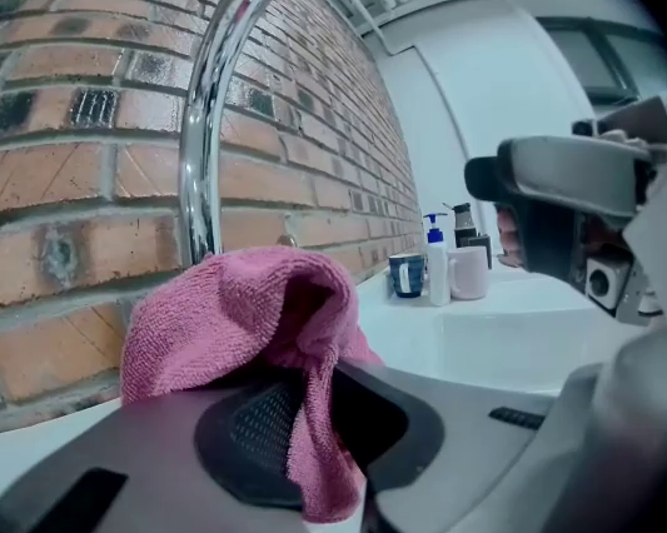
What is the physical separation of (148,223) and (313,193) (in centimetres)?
22.3

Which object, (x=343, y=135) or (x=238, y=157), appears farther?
(x=343, y=135)

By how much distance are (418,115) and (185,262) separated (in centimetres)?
167.8

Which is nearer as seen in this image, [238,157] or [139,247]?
[139,247]

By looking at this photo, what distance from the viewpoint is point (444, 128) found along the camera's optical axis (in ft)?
3.51

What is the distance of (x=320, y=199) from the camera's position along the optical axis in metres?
0.30

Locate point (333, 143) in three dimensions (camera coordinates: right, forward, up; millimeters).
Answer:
(4, 347, 251)

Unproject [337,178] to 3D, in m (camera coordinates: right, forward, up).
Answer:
(0.009, 0.345, 0.169)

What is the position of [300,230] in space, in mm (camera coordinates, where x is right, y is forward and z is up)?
(-44, 253, 49)

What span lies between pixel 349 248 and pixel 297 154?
0.19m

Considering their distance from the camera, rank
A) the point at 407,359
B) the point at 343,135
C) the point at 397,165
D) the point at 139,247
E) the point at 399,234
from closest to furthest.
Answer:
the point at 139,247 → the point at 407,359 → the point at 343,135 → the point at 399,234 → the point at 397,165

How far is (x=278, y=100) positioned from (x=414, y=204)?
105.0 centimetres

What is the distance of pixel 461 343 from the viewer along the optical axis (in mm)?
223

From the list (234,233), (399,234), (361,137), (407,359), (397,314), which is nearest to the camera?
(234,233)

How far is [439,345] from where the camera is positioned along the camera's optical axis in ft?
0.75

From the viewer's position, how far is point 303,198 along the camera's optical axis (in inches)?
10.23

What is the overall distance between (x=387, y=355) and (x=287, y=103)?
1.310 ft

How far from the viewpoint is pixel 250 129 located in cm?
18.6

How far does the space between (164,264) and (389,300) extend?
395mm

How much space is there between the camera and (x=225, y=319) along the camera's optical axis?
0.252 ft

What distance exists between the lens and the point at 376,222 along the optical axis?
1.627ft

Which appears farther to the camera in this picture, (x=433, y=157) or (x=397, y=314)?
(x=433, y=157)

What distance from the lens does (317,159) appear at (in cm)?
29.6
